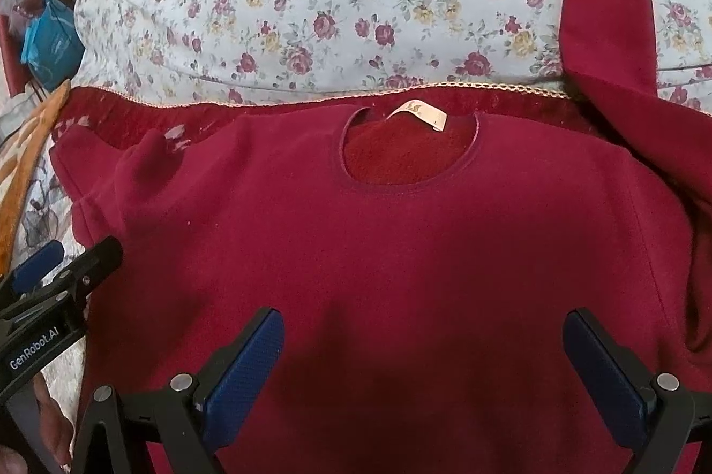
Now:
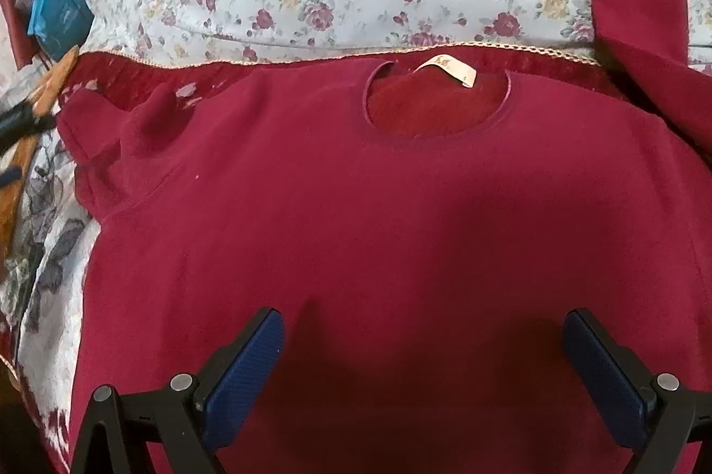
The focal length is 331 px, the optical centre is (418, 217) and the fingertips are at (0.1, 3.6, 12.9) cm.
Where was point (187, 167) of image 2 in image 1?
[180, 211]
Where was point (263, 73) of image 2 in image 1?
[247, 119]
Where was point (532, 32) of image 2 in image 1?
[502, 70]
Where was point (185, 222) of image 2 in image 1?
[180, 264]
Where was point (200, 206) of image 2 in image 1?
[194, 250]
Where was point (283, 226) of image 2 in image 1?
[271, 269]
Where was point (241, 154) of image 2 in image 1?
[229, 201]
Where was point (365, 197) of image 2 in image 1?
[343, 244]
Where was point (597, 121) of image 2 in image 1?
[561, 158]
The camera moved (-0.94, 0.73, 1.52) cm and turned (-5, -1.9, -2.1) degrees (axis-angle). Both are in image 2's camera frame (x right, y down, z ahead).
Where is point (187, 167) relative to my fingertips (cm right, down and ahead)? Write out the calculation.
Match in image 1: (180, 211)
Lens distortion: too large to triangulate
Depth by eye ≈ 18.0 cm
Right of the camera ≈ -15.4 cm
Down from the camera ≈ -3.3 cm
Offset = (right, down, depth) − fingertips = (-15.4, -3.3, 18.0) − (0.1, 3.6, 12.9) = (-15.5, -6.9, 5.1) cm
Between the fingers? no
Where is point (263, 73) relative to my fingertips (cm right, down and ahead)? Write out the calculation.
Match in image 1: (247, 119)
Lens distortion: too large to triangulate
Depth by eye ≈ 24.0 cm
Right of the camera ≈ -13.2 cm
Down from the camera ≈ -12.2 cm
Offset = (right, down, depth) − fingertips = (-13.2, -12.2, 24.0) − (0.1, 3.6, 12.9) = (-13.3, -15.8, 11.1) cm
Between the fingers? no
